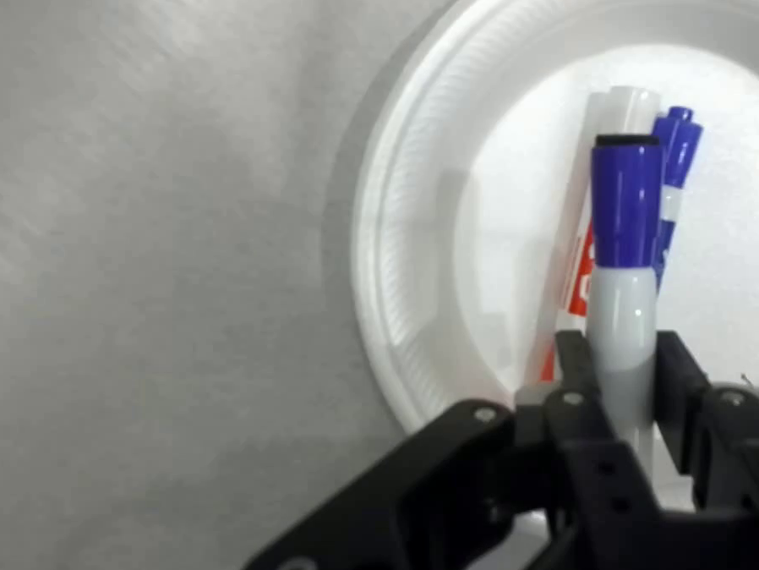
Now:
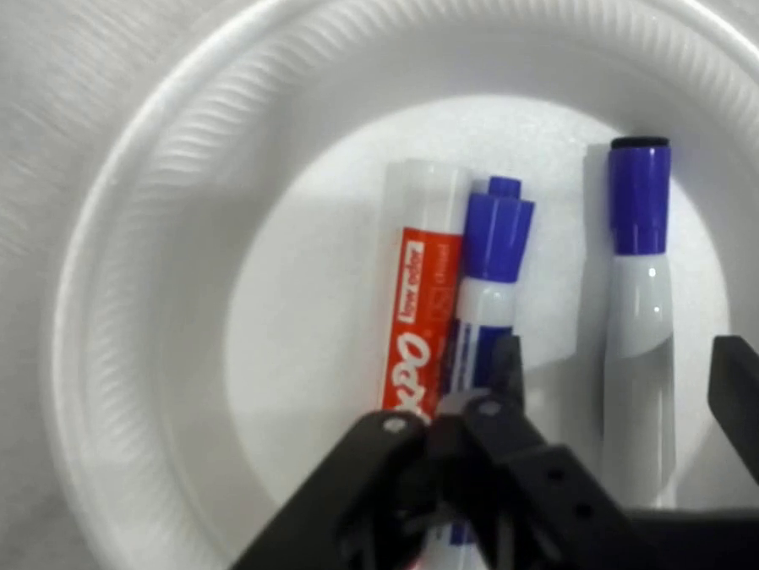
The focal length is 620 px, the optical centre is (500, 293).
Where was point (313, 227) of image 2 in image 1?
[537, 132]
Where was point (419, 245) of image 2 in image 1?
hidden
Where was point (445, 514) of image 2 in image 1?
on the gripper
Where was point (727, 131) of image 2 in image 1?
out of view
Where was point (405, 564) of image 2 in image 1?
on the gripper
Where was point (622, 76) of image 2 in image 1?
out of view
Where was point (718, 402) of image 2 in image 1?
on the gripper
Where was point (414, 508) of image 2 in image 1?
on the gripper
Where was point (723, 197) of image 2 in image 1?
out of view
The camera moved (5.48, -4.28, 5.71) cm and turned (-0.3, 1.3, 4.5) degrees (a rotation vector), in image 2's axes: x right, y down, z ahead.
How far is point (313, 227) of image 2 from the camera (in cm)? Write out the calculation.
Same point in image 1: (537, 132)
Lens distortion: small
With the camera's turn undone = (537, 132) rotated by (0.3, -1.3, -4.5) degrees = (510, 127)
Parallax in x = 510 - 313 = 197 px
Pixels from centre = 510 - 500 = 10 px
Depth = (focal length * move right - pixels from centre * move ahead) / parallax = (620 * 5.48 - 10 * 5.71) / 197 = (3397.6 - 57.1) / 197 = 3340.5 / 197 = 17.0 cm
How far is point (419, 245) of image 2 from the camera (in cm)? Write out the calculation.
Same point in image 1: hidden, so can't triangulate
Depth ~ 16.6 cm
